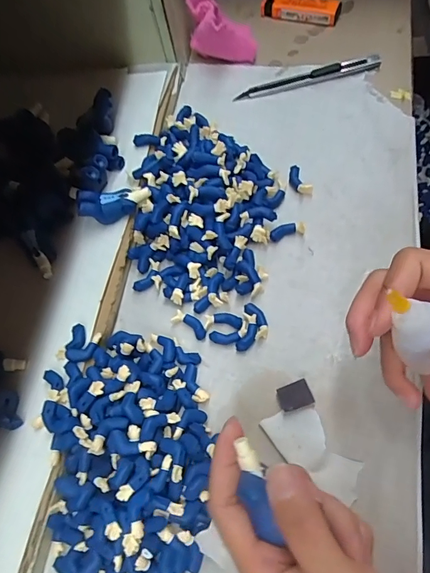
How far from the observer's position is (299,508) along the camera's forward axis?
151mm

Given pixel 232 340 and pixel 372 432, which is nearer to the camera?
pixel 372 432

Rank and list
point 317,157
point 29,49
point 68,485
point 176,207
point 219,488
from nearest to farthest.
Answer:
point 219,488, point 68,485, point 176,207, point 317,157, point 29,49

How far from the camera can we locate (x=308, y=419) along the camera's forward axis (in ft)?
0.838

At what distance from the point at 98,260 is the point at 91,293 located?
0.029 metres

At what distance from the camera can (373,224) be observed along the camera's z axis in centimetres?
32.9

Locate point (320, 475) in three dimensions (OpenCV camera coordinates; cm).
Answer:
(6.8, 12.2, 23.7)

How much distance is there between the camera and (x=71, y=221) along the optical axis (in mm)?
348

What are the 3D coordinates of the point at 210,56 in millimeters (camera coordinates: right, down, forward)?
(-3, -224, 443)

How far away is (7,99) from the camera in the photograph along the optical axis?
444 millimetres

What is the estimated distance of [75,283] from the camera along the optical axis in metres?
0.322

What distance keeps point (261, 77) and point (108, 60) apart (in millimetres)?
147

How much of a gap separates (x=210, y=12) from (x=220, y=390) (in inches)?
13.92

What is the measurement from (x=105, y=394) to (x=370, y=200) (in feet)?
0.848

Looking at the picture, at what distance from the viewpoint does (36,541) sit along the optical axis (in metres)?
0.231

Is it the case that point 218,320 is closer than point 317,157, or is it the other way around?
point 218,320

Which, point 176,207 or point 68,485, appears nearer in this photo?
point 68,485

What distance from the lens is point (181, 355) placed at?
0.955ft

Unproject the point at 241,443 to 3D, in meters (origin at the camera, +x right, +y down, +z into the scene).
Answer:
(0.012, 0.073, 0.173)

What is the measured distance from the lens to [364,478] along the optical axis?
0.233m

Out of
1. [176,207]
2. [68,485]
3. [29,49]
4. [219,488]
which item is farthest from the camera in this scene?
[29,49]

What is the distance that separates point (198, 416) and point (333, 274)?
0.150m

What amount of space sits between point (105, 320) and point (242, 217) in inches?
5.22
